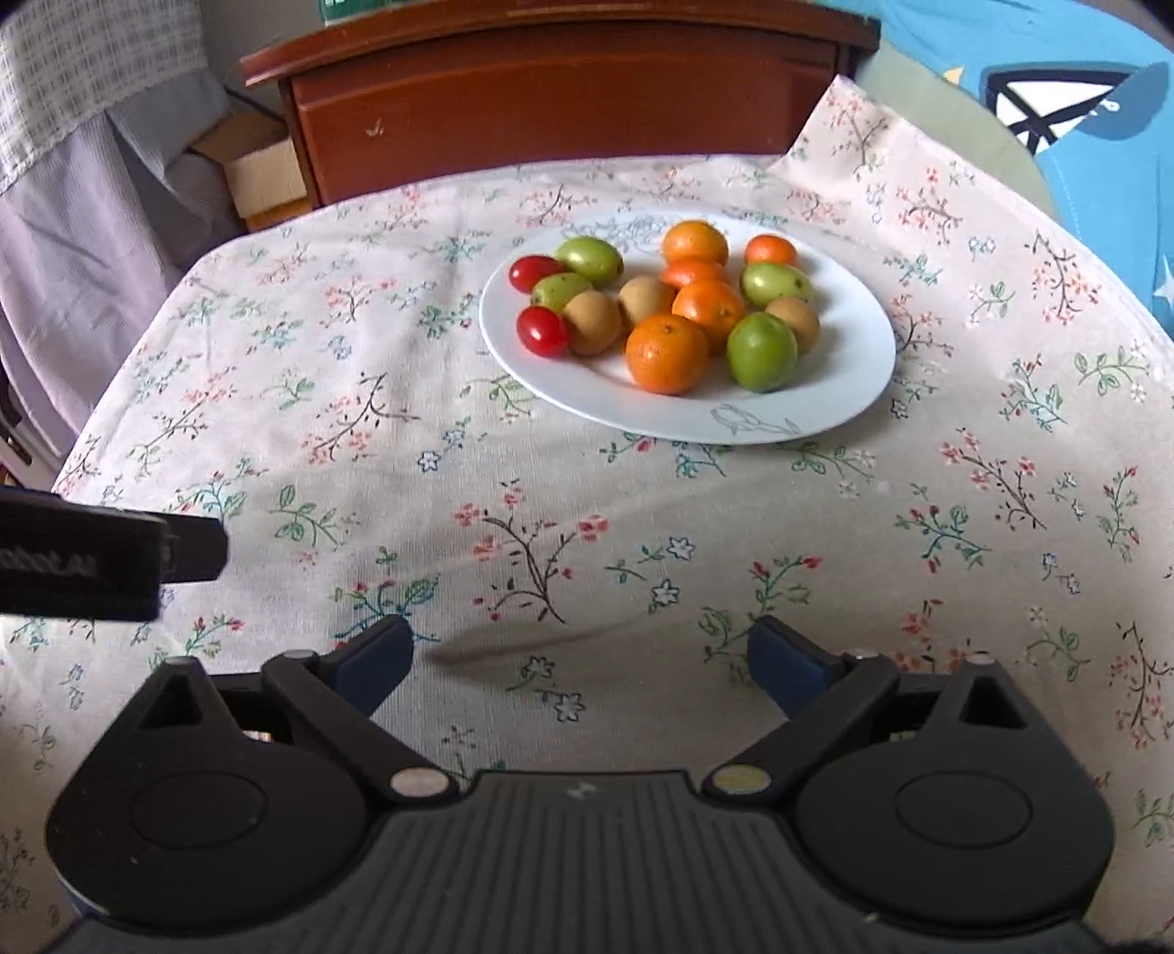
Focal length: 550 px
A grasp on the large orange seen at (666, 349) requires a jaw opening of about 0.03 m.
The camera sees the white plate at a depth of 0.22 m.
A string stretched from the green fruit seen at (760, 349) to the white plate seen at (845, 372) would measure 0.05 m.
